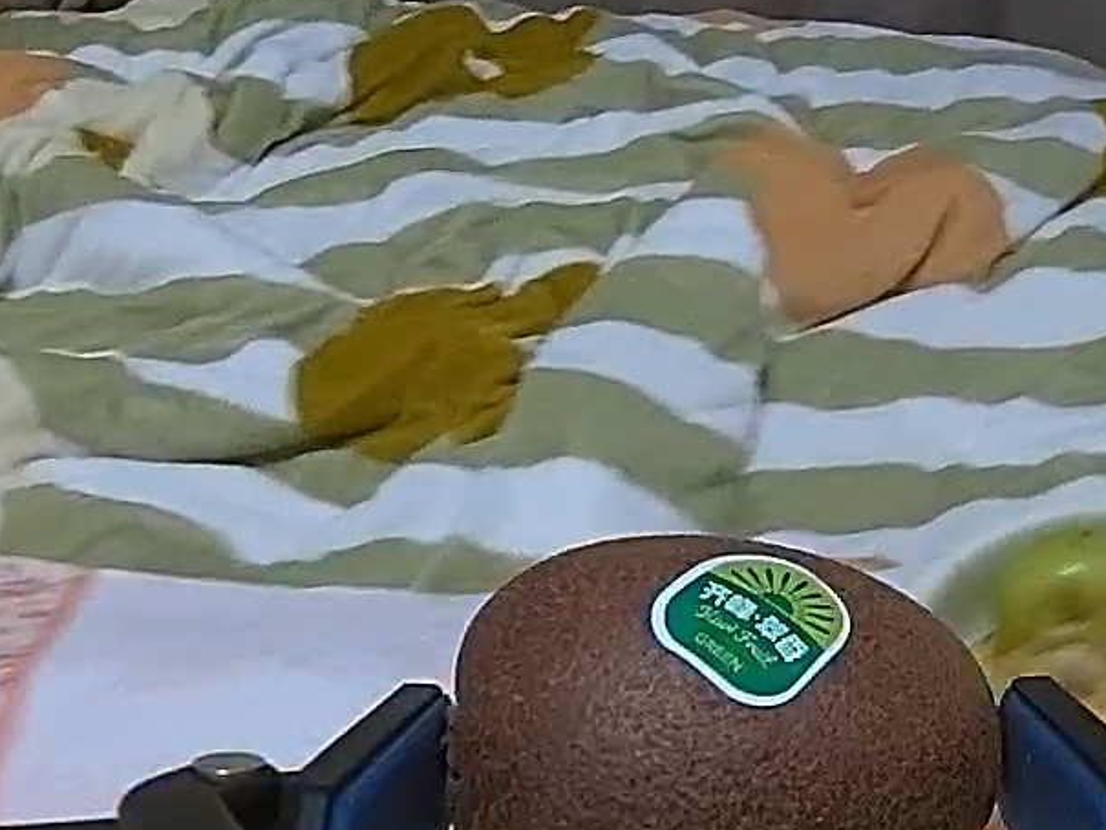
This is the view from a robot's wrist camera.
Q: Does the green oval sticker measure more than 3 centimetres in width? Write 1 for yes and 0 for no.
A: 0
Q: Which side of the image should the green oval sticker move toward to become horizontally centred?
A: left
